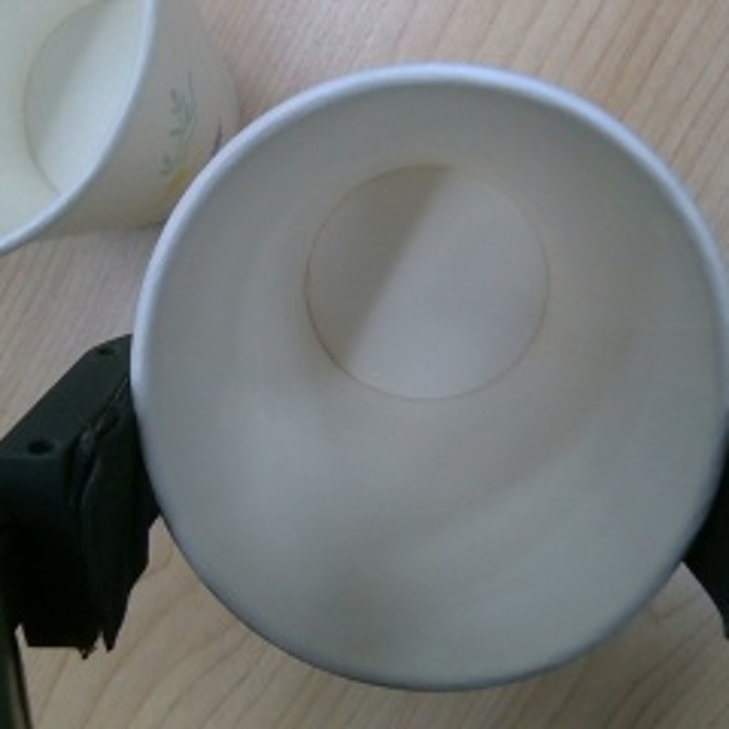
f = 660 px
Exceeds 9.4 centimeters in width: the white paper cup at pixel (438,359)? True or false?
False

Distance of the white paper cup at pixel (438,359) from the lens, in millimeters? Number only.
144

